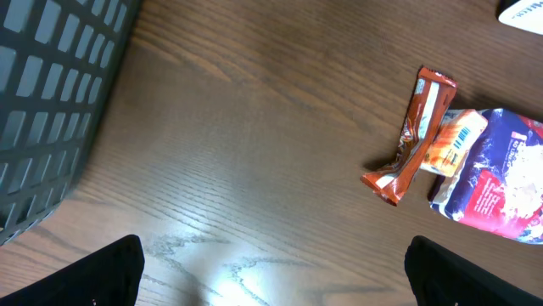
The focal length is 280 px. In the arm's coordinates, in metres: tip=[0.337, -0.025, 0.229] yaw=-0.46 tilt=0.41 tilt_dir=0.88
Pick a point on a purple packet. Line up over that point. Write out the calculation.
Purple packet: pixel (489, 198)
Where the gripper would land: (252, 169)
Error right in the image ≈ 0.258 m
Error up in the image ≈ -0.024 m
Image right, in the arm's axes = (cos(yaw), sin(yaw)) = (cos(-0.46), sin(-0.46)) = (0.896, -0.444)
Image up, in the arm's axes = (-sin(yaw), cos(yaw)) = (0.444, 0.896)
Move = error right × image right + error up × image up = 0.258 × (0.896, -0.444) + (-0.024) × (0.444, 0.896) = (0.221, -0.136) m
Goal = tip + move = (0.337, -0.025) + (0.221, -0.136) = (0.558, -0.161) m
Length of the move = √(0.221² + (-0.136)²) = 0.259 m
Lined up already (within 0.02 m)? 0.259 ≥ 0.02, so no
